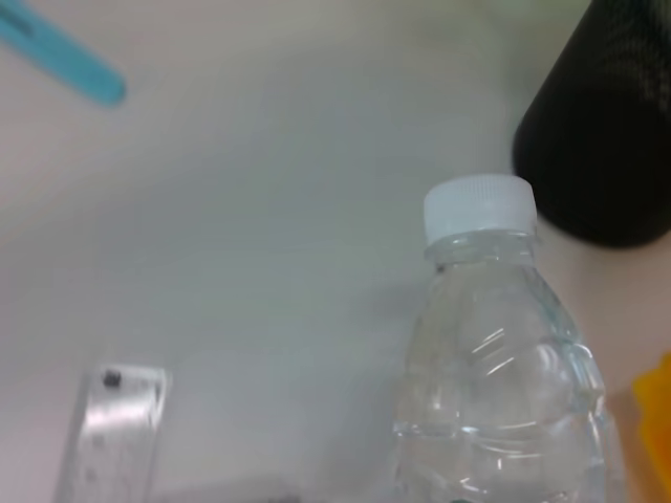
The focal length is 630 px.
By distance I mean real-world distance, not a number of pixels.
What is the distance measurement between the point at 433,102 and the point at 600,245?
0.10 meters

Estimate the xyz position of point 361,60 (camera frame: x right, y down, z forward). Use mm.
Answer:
(9, -89, 292)

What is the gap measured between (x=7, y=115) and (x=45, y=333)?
0.318 ft

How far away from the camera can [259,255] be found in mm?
252

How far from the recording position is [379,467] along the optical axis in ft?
0.74

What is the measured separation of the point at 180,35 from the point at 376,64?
0.09 metres

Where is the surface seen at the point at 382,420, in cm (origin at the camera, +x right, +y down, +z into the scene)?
(1.4, 6.1, 23.2)

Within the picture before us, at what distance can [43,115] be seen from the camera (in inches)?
10.51

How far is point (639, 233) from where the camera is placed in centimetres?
25.8

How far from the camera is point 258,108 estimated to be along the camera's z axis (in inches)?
10.94

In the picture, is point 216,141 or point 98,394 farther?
point 216,141

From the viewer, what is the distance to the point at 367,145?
0.906ft

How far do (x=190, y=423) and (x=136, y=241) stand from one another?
0.07 metres

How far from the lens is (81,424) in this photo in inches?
8.73

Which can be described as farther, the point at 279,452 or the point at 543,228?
the point at 543,228

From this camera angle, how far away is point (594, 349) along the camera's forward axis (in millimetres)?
251

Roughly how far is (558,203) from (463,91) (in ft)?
0.23

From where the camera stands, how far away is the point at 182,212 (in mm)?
256

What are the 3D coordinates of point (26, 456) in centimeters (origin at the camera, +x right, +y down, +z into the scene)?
(-10.7, 6.9, 21.7)

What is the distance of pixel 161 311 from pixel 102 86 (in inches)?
4.06
